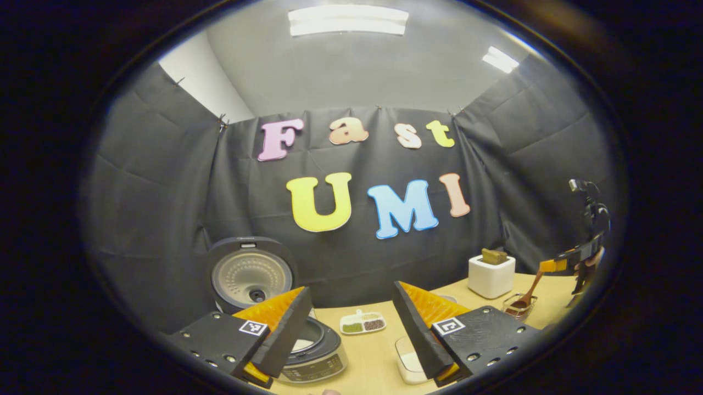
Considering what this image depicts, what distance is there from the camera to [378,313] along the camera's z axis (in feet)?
1.905

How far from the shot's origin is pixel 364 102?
2.403 meters

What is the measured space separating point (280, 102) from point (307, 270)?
2.884 meters

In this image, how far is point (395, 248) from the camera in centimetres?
87.4

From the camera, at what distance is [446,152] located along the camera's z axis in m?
1.101

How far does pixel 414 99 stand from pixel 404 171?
88.02 inches

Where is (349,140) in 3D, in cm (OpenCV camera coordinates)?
(-1.1, -43.1, 104.6)

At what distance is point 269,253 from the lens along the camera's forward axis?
14.75 inches

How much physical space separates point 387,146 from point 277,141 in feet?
2.343

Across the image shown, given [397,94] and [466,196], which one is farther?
[397,94]

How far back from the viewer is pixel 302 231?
842 mm

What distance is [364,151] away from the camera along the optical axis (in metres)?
1.028

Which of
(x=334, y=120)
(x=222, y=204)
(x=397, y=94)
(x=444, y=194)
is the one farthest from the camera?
(x=397, y=94)

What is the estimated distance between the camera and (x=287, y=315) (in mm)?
89

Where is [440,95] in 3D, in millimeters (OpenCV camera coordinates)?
(1481, -1981, 2123)

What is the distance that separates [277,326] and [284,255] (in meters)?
0.350

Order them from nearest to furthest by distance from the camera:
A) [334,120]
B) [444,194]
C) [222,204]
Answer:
1. [222,204]
2. [444,194]
3. [334,120]

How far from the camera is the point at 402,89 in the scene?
2098 millimetres

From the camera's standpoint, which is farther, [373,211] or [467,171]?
[467,171]

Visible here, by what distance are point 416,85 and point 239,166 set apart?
2697 millimetres

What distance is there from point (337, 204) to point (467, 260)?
3.009 ft

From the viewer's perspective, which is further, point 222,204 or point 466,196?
point 466,196

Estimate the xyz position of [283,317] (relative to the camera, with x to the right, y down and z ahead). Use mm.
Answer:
(-44, 88, 85)
